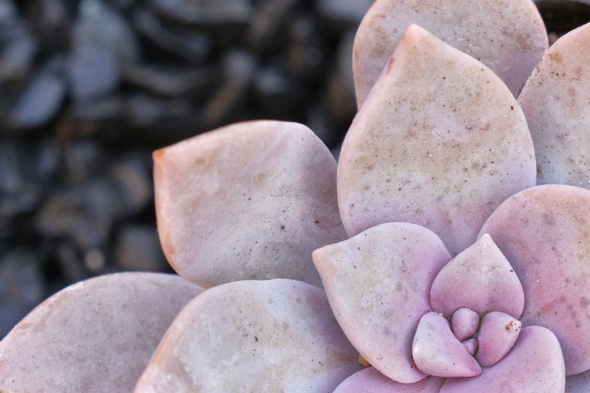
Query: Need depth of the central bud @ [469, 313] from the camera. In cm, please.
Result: 17.3 cm from the camera.
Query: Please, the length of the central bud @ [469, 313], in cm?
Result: I make the central bud @ [469, 313] about 1.8 cm.
